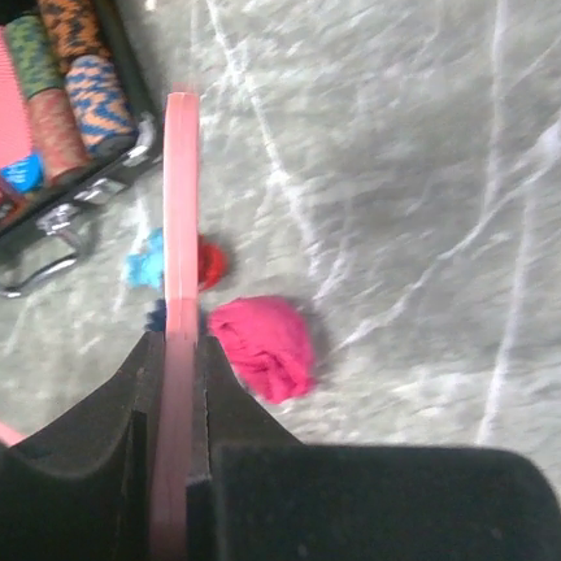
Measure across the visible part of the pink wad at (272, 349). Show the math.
True size ~ 6.9 cm
Endpoints: (240, 297), (301, 397)
Size in the image = sqrt((301 - 240)**2 + (397 - 297)**2) = 117 px
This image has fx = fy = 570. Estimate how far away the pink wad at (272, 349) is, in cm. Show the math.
Distance from the camera = focal length * true size / size in the image = 570 * 6.9 / 117 = 33.6 cm
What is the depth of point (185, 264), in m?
0.158
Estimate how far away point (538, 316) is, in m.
0.295
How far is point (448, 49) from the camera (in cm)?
32.2
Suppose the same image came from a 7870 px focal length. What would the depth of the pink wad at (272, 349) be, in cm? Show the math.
Distance from the camera = focal length * true size / size in the image = 7870 * 6.9 / 117 = 464.1 cm
